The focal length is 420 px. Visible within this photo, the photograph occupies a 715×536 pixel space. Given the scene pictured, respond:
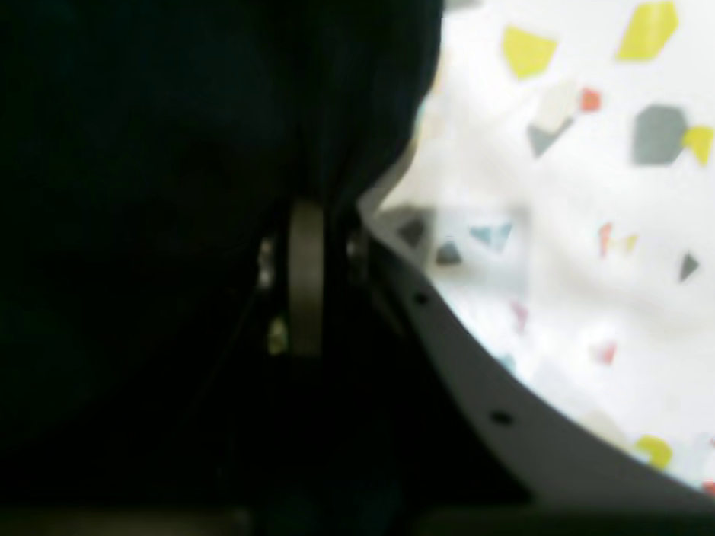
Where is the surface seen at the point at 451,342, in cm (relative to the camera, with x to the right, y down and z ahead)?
(1.6, 1.3, 7.4)

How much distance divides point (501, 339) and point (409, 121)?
0.065 metres

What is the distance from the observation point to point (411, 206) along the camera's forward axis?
0.109 meters

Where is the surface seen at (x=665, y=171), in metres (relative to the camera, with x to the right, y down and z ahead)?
(0.073, -0.023, 0.105)

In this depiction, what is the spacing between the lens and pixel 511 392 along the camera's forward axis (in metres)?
0.065

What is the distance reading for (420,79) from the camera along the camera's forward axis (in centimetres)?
9.8

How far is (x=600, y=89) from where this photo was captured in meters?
0.101

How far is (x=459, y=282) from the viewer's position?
0.384 ft

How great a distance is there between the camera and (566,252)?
0.369 feet

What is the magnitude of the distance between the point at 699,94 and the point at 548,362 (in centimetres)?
7.3

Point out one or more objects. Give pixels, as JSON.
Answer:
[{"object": "shirt", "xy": [65, 222]}]

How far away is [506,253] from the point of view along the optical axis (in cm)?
11.4

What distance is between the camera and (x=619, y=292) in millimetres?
114

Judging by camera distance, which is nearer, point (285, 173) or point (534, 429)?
point (534, 429)

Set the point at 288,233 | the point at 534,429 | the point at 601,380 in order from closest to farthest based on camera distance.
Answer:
the point at 534,429 < the point at 288,233 < the point at 601,380

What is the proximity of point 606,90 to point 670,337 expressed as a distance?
67mm

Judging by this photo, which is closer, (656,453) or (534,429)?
(534,429)

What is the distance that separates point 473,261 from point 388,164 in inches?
1.39
